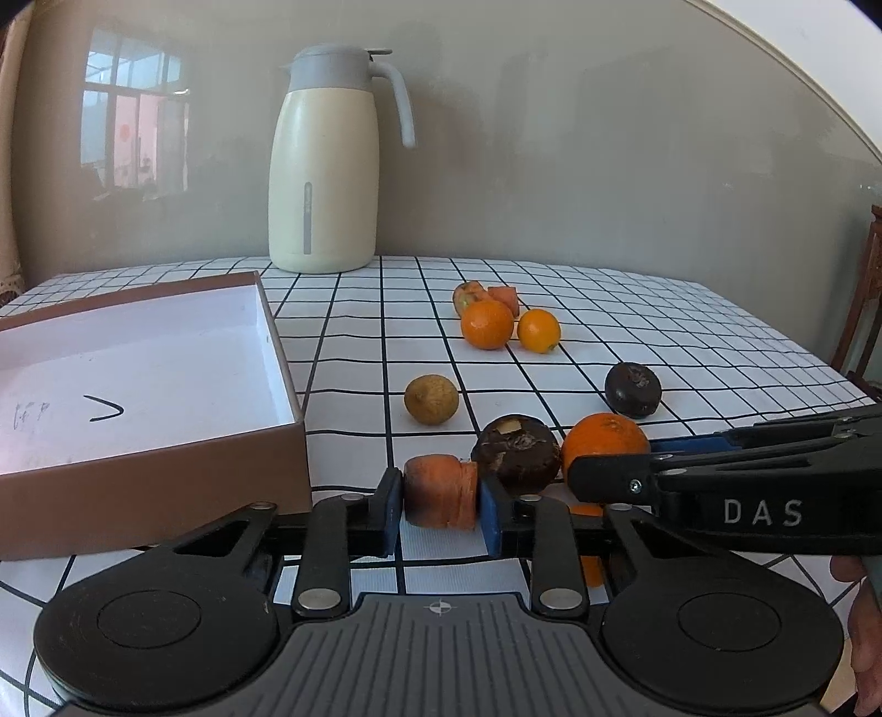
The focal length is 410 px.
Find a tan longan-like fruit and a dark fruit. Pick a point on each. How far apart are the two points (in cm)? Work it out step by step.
Tan longan-like fruit: pixel (431, 399), depth ≈ 21.3 cm
Dark fruit: pixel (517, 453), depth ≈ 17.0 cm
Difference across the image ≈ 4.2 cm
Depth difference = 21.3 - 17.0 = 4.3 cm
Total distance = sqrt(difference across the image^2 + depth difference^2) = sqrt(4.2^2 + 4.3^2) = 6.0 cm
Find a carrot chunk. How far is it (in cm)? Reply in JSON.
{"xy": [440, 490], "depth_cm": 13.5}
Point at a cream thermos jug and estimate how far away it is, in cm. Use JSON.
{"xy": [326, 166], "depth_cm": 39.1}
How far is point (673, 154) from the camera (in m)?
0.54
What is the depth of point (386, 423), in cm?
22.1
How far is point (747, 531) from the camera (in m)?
0.07
